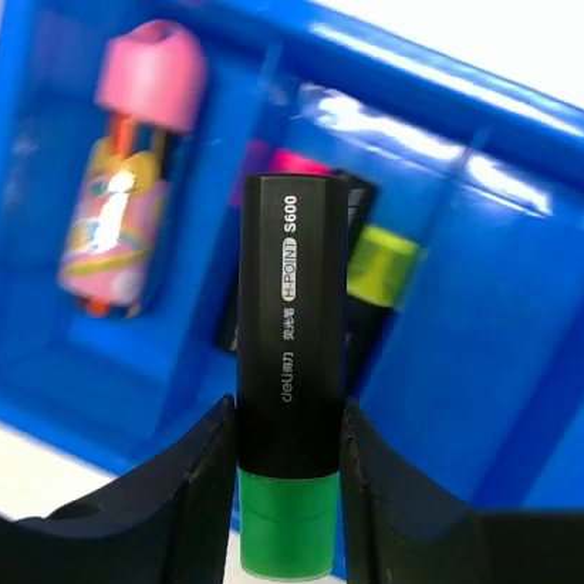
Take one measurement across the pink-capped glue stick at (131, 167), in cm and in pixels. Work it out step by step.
Physical span ≈ 3.6 cm
Edges: (89, 159), (171, 176)
Span in pixels = √((171 − 89)² + (176 − 159)²) = 84 px
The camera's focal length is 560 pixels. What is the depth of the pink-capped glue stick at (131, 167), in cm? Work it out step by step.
Depth = focal length × physical span ÷ span in pixels = 560 × 3.6 ÷ 84 = 24.0 cm
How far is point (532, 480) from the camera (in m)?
0.24
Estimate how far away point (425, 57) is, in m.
0.18
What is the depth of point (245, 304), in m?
0.13
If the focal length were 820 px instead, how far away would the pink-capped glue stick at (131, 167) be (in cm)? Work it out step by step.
Depth = focal length × physical span ÷ span in pixels = 820 × 3.6 ÷ 84 = 35.1 cm
